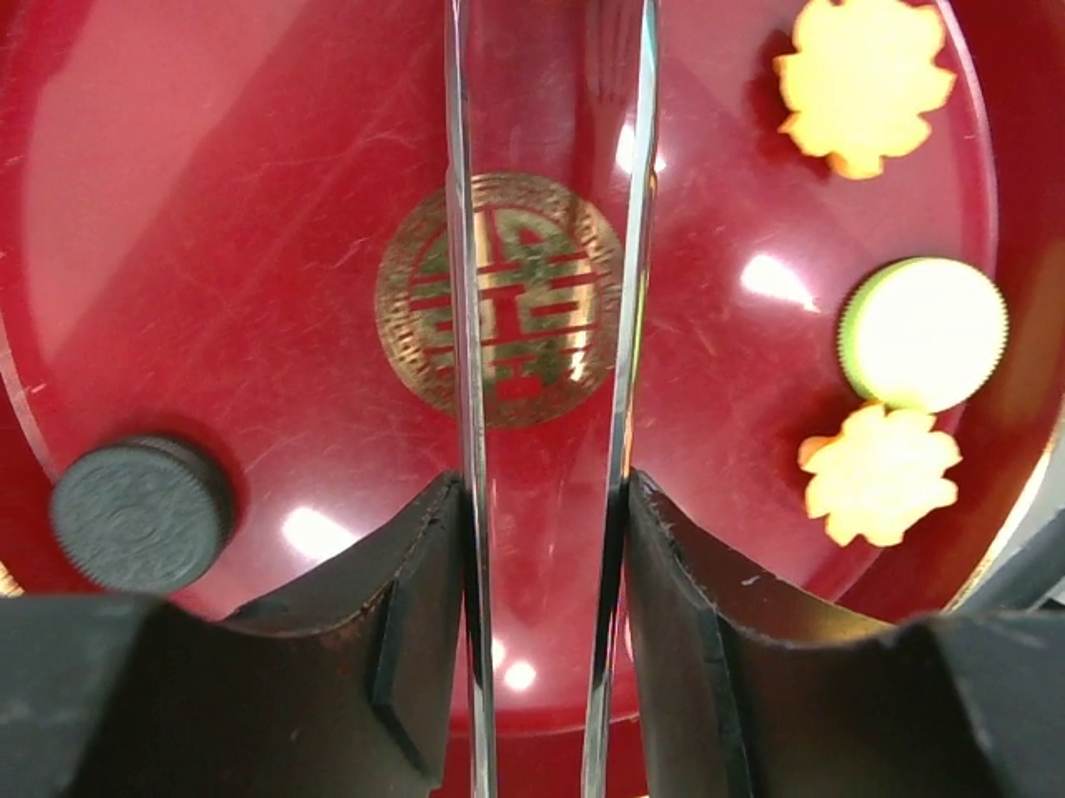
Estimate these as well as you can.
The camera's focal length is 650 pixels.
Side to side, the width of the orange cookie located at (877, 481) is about 4 cm.
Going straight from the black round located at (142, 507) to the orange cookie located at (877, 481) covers 20 cm.
